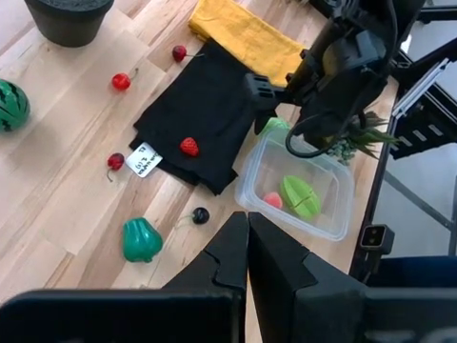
Input: When the red berry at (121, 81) is moved to the black cloth at (199, 110), does it go right or left in the photo?
Output: right
Input: Is the white tag less broad than 0.09 m?
Output: yes
Input: On screen, is the white tag positioned down or up compared with the red berry?
Output: down
Input: Identify the direction, left or right, in which the white tag must move to be horizontally centred in the picture.
Output: right
